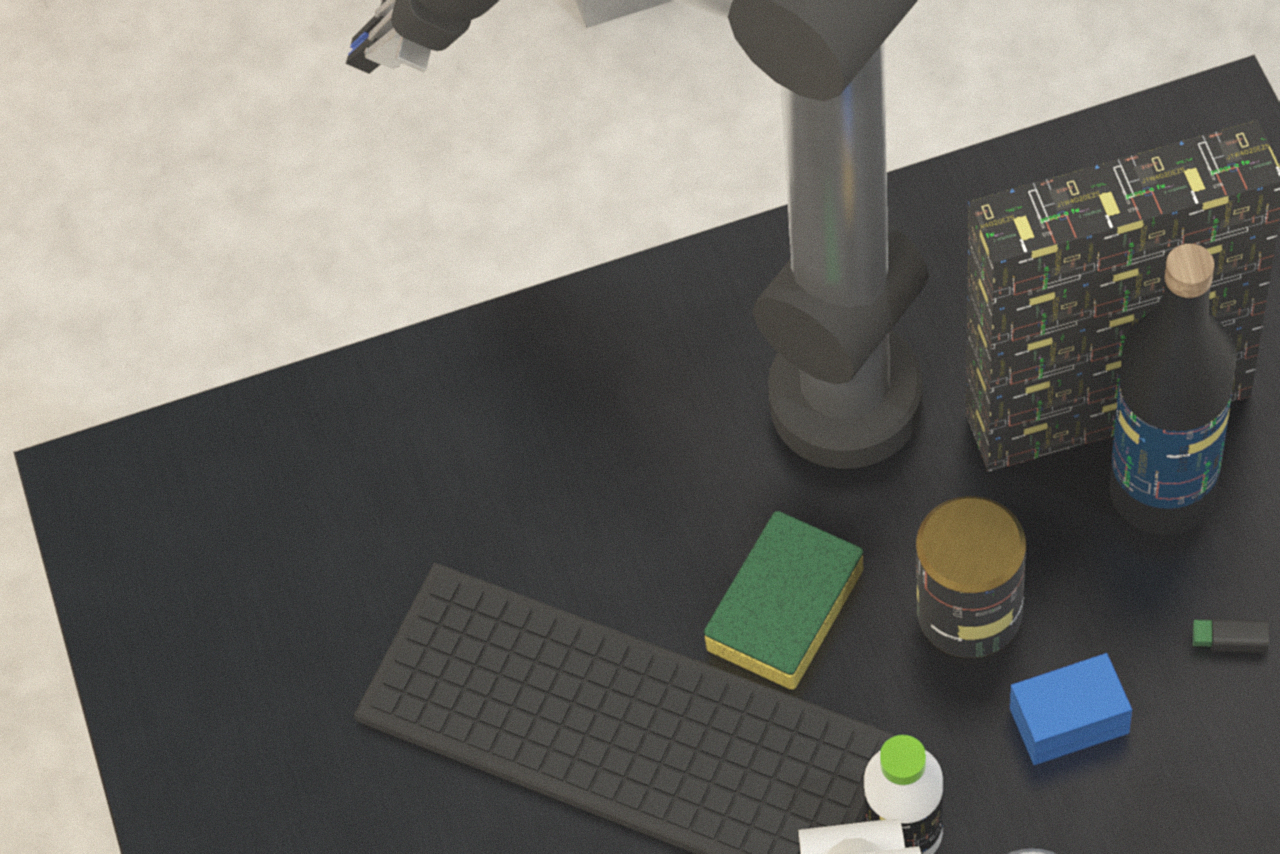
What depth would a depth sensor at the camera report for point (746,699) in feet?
7.6
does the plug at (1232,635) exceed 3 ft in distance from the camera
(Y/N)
Y.
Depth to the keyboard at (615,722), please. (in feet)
7.6
